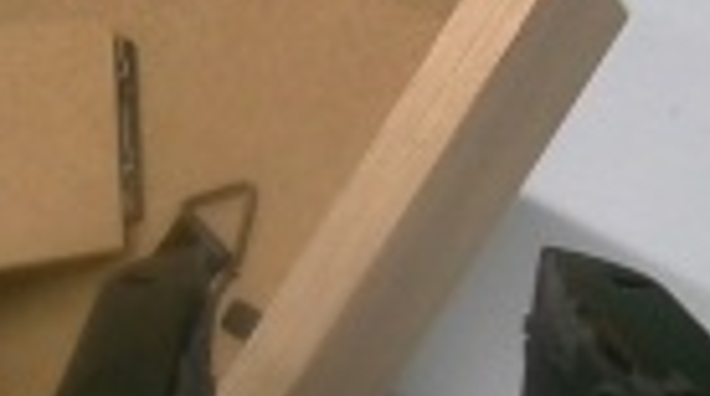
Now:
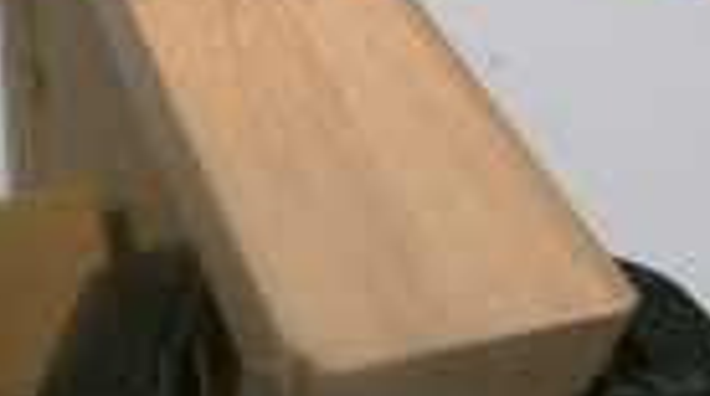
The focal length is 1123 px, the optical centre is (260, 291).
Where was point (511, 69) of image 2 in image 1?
out of view
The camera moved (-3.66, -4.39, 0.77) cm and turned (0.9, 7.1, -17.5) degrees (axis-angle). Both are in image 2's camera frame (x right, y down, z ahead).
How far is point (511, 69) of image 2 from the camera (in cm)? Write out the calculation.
In image 1: out of view, so can't triangulate
Depth: about 32.2 cm
